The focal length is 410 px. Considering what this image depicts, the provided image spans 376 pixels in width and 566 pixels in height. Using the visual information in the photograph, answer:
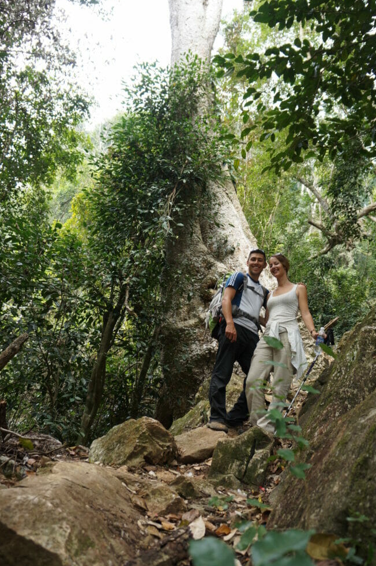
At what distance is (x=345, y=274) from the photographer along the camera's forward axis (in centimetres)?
1547

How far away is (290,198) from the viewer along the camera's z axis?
1772 cm

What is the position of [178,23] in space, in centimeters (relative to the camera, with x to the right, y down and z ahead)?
(-24, -646, 1022)

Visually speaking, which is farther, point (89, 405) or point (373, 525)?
point (89, 405)

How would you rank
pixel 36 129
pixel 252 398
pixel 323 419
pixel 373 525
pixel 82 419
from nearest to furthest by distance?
pixel 373 525 → pixel 323 419 → pixel 252 398 → pixel 82 419 → pixel 36 129

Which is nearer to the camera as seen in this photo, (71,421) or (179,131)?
(71,421)

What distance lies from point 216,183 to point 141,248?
8.01 feet

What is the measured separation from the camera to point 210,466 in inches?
122

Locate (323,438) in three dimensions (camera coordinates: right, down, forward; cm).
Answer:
(72, 82, 215)

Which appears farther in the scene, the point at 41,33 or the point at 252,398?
the point at 41,33

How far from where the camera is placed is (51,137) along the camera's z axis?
35.6ft

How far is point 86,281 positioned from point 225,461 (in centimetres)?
354

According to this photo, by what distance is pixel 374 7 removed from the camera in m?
3.05

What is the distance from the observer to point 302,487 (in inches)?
73.8

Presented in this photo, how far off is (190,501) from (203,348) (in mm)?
3986

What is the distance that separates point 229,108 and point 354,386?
1121 centimetres

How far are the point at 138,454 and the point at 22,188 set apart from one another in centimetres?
1105

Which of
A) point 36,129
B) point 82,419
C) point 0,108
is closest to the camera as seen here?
point 82,419

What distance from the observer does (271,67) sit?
321cm

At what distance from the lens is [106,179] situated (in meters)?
7.00

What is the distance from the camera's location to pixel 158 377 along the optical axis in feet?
22.3

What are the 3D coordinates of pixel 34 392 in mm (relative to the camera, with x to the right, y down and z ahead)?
(-2121, 1510, 5614)

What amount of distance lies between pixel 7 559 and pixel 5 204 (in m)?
9.01
